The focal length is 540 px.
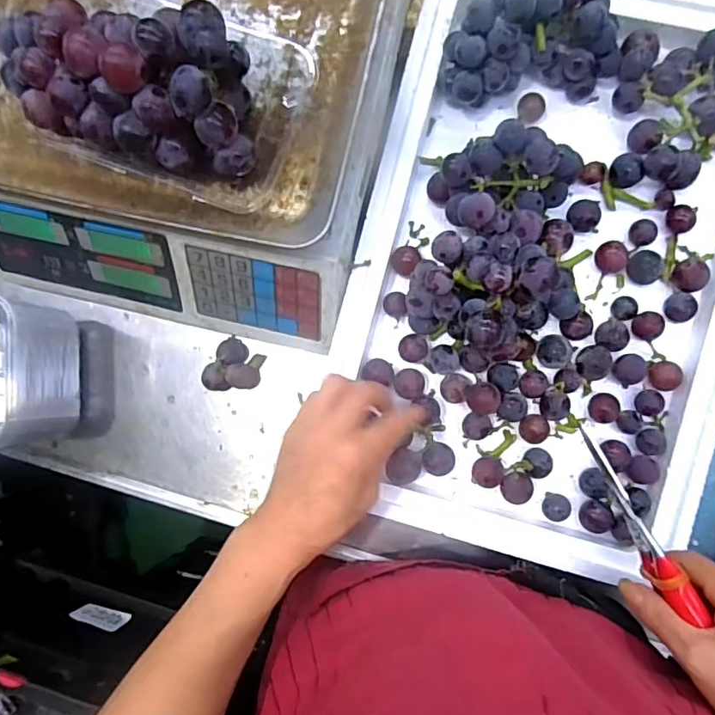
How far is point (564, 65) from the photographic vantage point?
0.424 m

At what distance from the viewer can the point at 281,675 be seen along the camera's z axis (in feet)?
1.212

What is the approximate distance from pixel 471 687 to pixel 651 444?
260mm

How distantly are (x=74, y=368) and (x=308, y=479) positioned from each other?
0.272 meters

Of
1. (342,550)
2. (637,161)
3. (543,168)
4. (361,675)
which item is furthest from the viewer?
(342,550)

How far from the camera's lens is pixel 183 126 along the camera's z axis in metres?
0.341

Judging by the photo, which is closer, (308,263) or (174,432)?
(308,263)

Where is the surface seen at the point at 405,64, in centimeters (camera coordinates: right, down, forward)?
(3.7, -22.9, 43.4)

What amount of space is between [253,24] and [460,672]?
432mm

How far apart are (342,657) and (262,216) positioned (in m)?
0.304

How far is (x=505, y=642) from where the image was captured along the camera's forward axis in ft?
0.943

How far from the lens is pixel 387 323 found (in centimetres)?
46.1

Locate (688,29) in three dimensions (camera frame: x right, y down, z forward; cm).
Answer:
(25.3, -25.0, 42.2)

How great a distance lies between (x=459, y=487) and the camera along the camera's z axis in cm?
44.4

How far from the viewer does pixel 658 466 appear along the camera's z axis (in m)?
0.421

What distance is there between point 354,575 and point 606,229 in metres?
0.345

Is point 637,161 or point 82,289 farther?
point 82,289

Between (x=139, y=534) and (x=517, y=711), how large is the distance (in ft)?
4.478

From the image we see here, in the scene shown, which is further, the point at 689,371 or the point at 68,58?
the point at 689,371

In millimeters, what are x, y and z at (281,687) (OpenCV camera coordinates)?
(-53, 228, 363)

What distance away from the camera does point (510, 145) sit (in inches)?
15.39

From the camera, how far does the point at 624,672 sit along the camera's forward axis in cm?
28.0

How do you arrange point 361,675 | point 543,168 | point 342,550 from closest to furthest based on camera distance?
point 361,675 < point 543,168 < point 342,550
